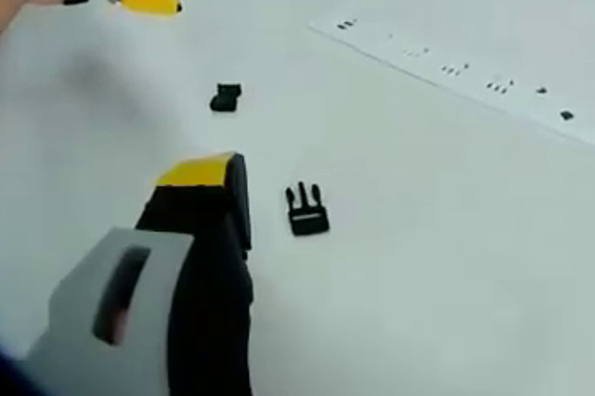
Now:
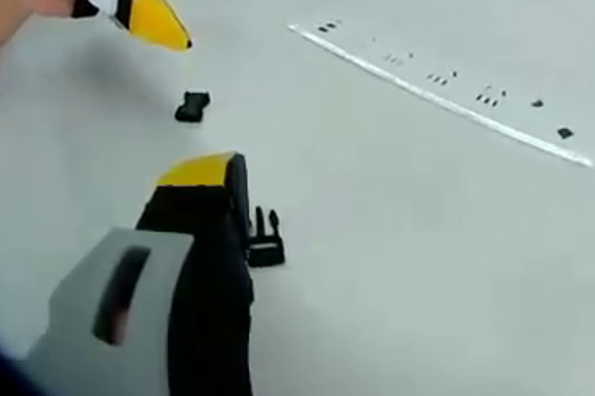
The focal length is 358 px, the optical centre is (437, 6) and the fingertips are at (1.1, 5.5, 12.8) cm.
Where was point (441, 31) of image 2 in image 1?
[450, 28]
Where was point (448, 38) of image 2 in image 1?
[456, 34]
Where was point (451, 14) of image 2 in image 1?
[458, 13]
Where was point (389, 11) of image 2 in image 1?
[399, 10]
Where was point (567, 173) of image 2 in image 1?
[569, 151]
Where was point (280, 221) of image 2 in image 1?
[321, 194]
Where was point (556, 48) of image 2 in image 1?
[556, 44]
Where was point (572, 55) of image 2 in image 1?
[570, 50]
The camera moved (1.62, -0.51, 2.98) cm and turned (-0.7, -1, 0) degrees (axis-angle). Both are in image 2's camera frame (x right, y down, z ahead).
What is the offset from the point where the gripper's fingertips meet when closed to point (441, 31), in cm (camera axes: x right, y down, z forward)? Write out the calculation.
Match in image 1: (450, 28)
Lens distortion: small
Without the rotation = (450, 28) rotated by (0.7, 1, 0) degrees = (456, 24)
Shift in x = 456 - 441 = 15 px
Pixels from centre = 456 - 437 = 19 px
Depth = (focal length * move right - pixels from centre * move ahead) / shift = (358 * 1.62 - 19 * 2.98) / 15 = (579.96 - 56.62) / 15 = 523.34 / 15 = 34.9 cm
Right of the camera = (x - centre x) * depth / focal length = (441 - 437) * 34.9 / 358 = 0.4 cm
Down from the camera = (y - centre y) * depth / focal length = (31 - 6) * 34.9 / 358 = 2.4 cm
From the fingertips = (right, down, depth) - fingertips = (0.4, 2.4, 34.9) - (1.1, 5.5, 12.8) = (-0.7, -3.1, 22.1) cm
Between the fingers? no
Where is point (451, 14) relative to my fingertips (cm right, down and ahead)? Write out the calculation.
Match in image 1: (458, 13)
Lens distortion: small
Without the rotation = (458, 13) rotated by (0.7, 1, 0) degrees = (464, 9)
Shift in x = 464 - 451 = 13 px
Pixels from centre = 464 - 437 = 27 px
Depth = (focal length * move right - pixels from centre * move ahead) / shift = (358 * 1.62 - 27 * 2.98) / 13 = (579.96 - 80.46) / 13 = 499.5 / 13 = 38.4 cm
Right of the camera = (x - centre x) * depth / focal length = (451 - 437) * 38.4 / 358 = 1.5 cm
Down from the camera = (y - centre y) * depth / focal length = (14 - 6) * 38.4 / 358 = 0.9 cm
From the fingertips = (right, down, depth) - fingertips = (1.5, 0.9, 38.4) - (1.1, 5.5, 12.8) = (0.4, -4.6, 25.6) cm
Between the fingers? no
